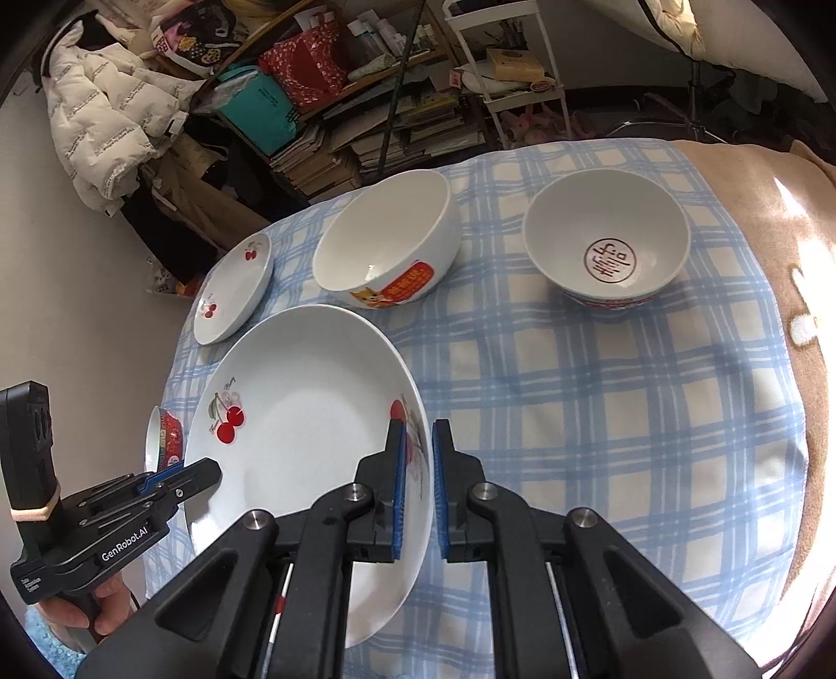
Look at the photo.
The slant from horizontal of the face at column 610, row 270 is 9 deg.
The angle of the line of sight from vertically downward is 36 deg.
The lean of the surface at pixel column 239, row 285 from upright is 86 deg.
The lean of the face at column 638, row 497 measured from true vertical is 90 deg.
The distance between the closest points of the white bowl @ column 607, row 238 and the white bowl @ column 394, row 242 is 48 millimeters.
